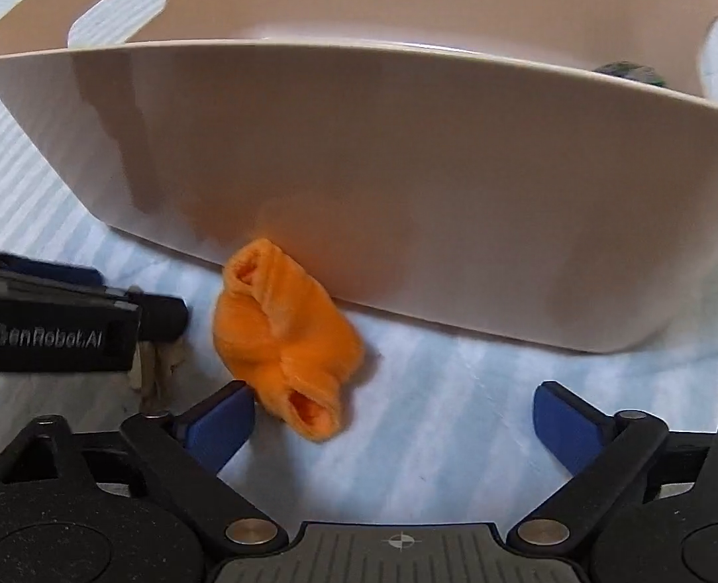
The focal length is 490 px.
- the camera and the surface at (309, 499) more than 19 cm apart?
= no
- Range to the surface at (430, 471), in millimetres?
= 145
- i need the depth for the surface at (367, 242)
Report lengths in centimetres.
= 13.5
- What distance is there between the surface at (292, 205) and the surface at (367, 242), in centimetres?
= 2.3
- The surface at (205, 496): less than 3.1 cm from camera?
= no
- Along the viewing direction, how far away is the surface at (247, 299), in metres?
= 0.152
